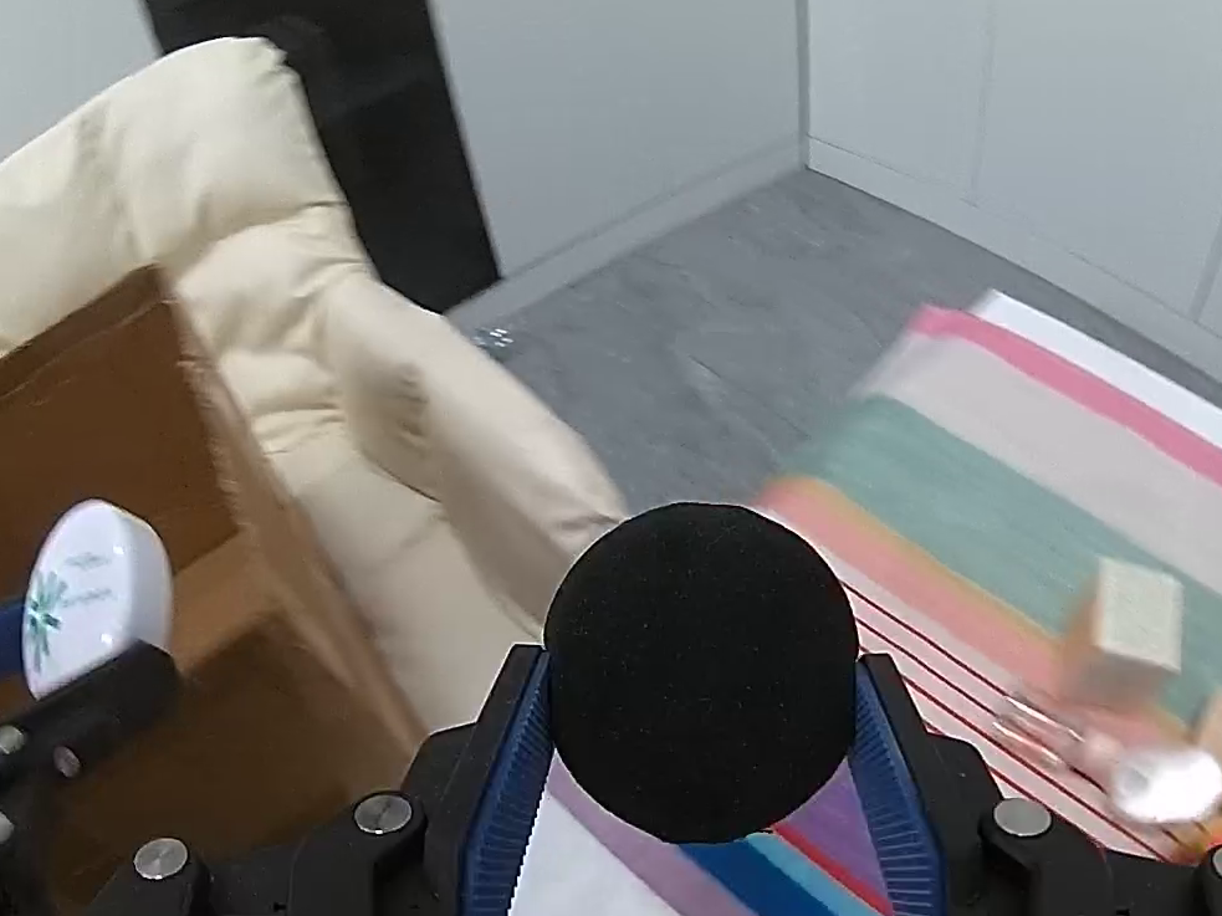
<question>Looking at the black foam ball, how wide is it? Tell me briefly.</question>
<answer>The physical width of the black foam ball comes out to 1.9 in.</answer>
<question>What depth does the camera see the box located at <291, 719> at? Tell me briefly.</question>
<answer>Looking through the camera, the box located at <291, 719> is about 8.9 in away.</answer>
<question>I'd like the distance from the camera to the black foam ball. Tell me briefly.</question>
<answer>The camera sees the black foam ball at a depth of 4.6 in.</answer>
